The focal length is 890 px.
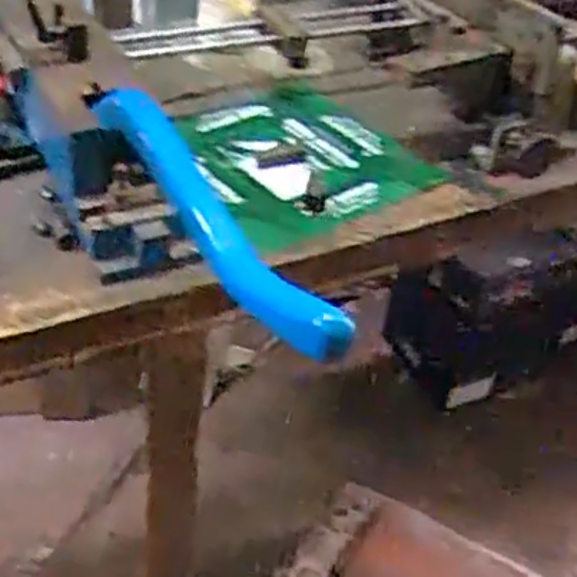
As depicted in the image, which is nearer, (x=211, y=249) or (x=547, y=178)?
(x=211, y=249)

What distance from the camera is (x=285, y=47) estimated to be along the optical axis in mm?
1210

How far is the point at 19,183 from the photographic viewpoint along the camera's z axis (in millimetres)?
976

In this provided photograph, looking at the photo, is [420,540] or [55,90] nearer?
[55,90]

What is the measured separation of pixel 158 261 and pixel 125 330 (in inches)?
3.03

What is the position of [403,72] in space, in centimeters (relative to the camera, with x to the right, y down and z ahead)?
(14.5, -27.3, 112.5)

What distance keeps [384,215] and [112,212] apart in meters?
0.326

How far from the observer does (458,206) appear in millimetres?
1045

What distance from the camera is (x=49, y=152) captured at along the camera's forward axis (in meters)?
1.001

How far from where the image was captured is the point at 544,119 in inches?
41.94

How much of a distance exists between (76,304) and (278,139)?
390 mm

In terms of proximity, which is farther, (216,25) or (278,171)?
(216,25)

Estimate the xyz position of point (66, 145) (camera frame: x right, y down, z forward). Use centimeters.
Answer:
(-24.9, -16.0, 97.8)

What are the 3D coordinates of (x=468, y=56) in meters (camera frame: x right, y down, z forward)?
(0.222, -0.286, 1.101)

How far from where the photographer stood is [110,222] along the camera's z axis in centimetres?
89.2

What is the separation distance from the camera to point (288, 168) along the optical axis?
1.043 meters

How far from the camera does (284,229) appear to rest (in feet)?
3.293

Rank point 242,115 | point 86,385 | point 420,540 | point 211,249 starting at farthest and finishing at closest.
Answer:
point 420,540 > point 242,115 > point 86,385 > point 211,249

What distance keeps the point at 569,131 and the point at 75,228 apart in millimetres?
600

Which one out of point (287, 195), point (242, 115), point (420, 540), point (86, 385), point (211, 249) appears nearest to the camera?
point (211, 249)

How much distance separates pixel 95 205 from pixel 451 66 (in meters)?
0.476

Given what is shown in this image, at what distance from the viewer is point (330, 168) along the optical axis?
1092 mm

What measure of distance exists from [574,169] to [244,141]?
40.6 cm
